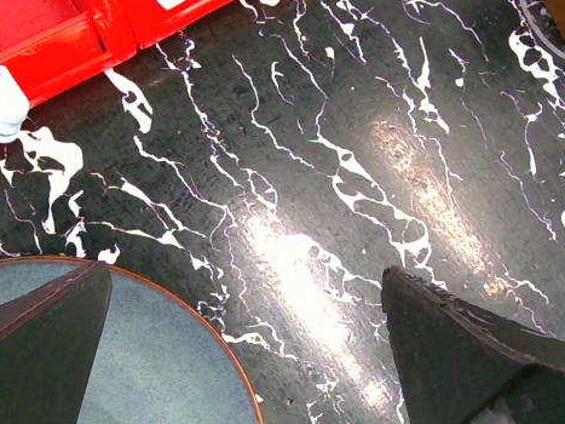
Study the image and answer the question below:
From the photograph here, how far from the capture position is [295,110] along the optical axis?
0.931ft

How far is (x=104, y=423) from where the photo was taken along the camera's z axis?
8.92 inches

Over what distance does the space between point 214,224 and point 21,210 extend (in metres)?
0.10

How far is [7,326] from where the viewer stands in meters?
0.09

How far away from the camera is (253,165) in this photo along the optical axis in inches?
10.73

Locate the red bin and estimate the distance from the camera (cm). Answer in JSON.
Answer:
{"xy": [42, 43], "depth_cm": 20.5}

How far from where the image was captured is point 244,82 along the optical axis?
0.909 ft

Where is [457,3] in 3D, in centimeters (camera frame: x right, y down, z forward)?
(11.7, -14.0, 32.5)

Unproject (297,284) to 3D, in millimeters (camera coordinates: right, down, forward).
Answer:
(8, 41, 271)

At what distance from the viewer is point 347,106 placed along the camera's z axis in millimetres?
293

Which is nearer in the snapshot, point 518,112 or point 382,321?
point 382,321

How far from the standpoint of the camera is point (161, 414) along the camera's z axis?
0.761 ft

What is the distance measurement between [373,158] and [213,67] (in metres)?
0.11

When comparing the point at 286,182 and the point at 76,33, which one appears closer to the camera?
the point at 76,33

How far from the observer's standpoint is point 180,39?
0.27 m

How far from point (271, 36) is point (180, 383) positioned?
203mm

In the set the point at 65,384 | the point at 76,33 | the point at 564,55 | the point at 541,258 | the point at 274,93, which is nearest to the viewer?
the point at 65,384

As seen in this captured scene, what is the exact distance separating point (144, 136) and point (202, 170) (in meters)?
0.04
